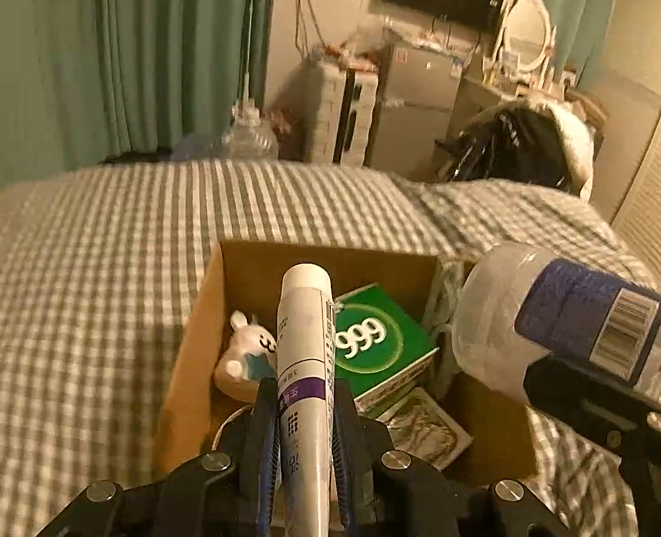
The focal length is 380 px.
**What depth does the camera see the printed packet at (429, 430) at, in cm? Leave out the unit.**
24.6

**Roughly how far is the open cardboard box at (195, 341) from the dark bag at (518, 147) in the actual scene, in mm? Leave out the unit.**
1273

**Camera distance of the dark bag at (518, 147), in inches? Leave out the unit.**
45.0

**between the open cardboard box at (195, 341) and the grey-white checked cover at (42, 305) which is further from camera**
grey-white checked cover

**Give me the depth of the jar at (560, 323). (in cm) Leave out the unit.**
10.6

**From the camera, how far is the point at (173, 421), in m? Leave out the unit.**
0.178

